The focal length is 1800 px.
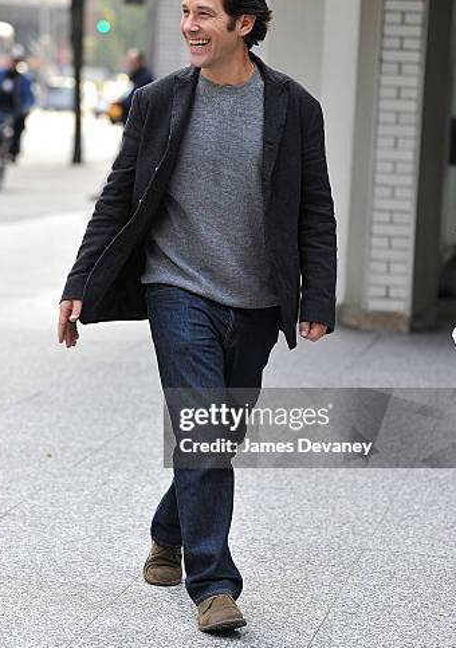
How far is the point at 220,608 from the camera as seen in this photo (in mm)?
4898

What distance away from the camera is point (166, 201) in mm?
5063

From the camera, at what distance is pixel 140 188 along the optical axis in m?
5.03

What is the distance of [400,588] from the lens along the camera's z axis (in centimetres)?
552

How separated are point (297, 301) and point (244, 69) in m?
0.67

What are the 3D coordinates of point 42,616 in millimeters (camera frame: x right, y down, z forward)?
(-521, 819, 5042)

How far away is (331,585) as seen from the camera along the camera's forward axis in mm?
5534

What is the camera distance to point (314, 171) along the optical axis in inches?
200

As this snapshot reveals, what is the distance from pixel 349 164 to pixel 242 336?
21.5 ft

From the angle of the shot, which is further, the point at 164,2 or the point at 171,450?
the point at 164,2

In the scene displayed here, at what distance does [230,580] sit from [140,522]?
130 cm

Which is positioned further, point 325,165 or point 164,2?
point 164,2

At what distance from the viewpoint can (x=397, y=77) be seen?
37.1 ft

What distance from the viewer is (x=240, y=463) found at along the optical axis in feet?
24.3

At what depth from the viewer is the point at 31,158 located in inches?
1384

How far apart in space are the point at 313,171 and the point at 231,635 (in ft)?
4.31

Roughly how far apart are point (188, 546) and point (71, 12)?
27036 millimetres

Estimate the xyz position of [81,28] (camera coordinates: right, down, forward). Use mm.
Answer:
(-2542, -5107, 30967)

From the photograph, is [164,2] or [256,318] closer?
[256,318]

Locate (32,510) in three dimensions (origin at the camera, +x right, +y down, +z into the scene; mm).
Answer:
(-690, 659, 6351)

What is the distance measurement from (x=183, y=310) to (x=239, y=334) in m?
0.18
